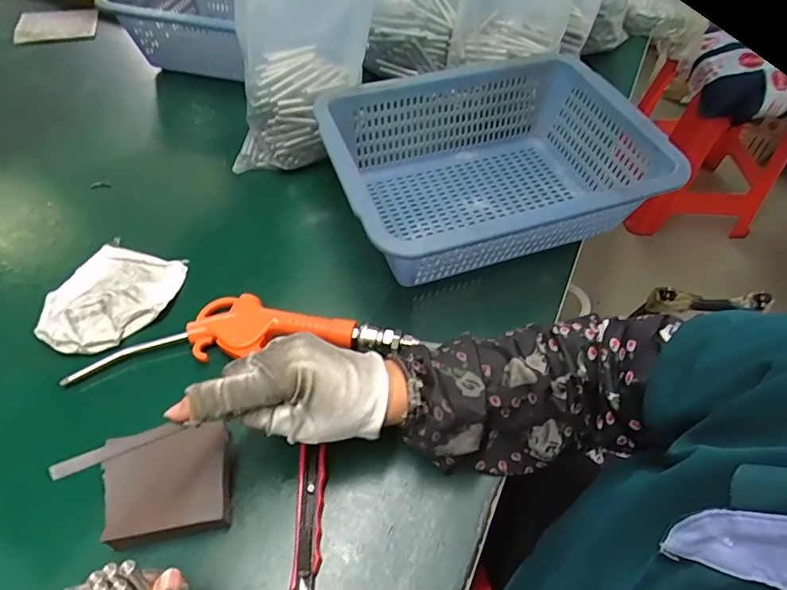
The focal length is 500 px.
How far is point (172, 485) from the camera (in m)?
0.326
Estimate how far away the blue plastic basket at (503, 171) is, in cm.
50.3
